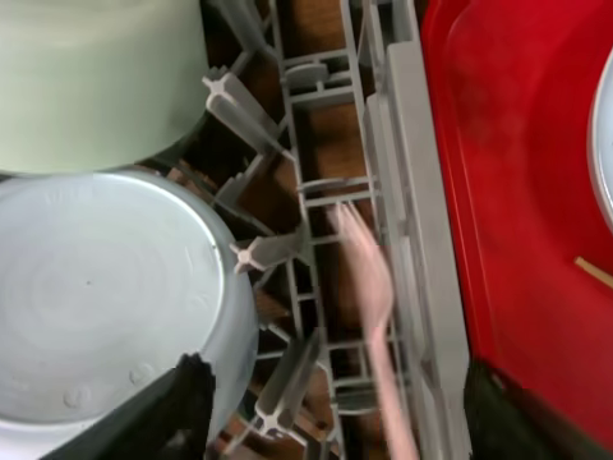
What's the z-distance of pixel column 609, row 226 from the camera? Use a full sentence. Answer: Pixel column 609, row 226 sits 19.4 centimeters from the camera.
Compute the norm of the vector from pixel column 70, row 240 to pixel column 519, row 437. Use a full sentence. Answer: Pixel column 70, row 240 and pixel column 519, row 437 are 13.6 centimeters apart.
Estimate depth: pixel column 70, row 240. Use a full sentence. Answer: In camera coordinates, pixel column 70, row 240 has a depth of 13.8 centimeters.
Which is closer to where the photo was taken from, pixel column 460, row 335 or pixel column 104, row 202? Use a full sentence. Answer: When pixel column 460, row 335 and pixel column 104, row 202 are compared by distance to the camera, the closer is pixel column 460, row 335.
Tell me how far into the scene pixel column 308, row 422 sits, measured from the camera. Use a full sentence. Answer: Pixel column 308, row 422 sits 21.8 centimeters from the camera.
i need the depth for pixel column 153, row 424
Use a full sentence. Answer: In this image, the depth of pixel column 153, row 424 is roughly 7.0 centimeters.
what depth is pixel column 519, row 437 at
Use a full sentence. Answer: The photo places pixel column 519, row 437 at a depth of 6.4 centimeters.
